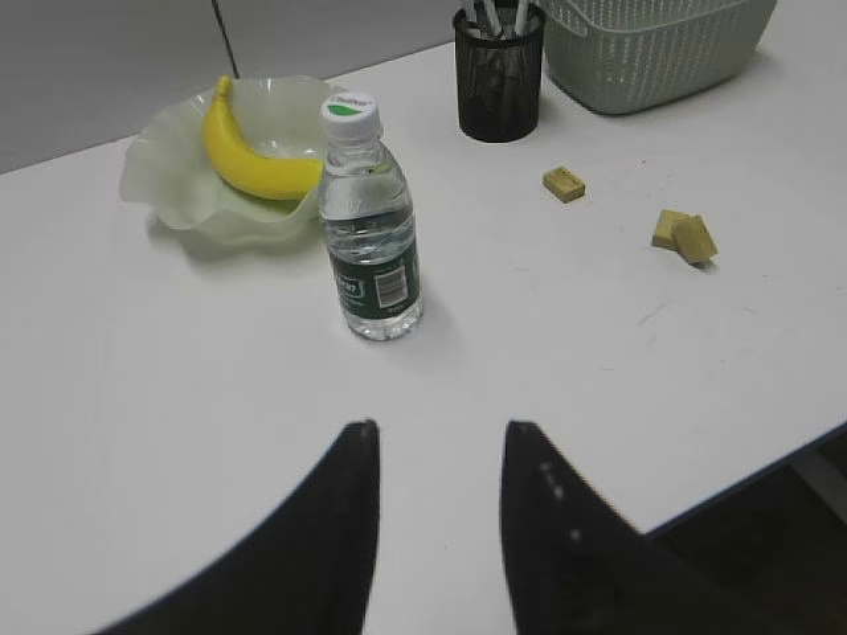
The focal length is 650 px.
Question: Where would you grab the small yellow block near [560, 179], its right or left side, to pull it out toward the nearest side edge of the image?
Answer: right

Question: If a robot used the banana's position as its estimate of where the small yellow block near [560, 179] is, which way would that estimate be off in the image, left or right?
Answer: left

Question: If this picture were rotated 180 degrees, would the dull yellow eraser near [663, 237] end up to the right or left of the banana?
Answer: left

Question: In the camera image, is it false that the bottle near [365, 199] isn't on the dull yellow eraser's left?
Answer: yes

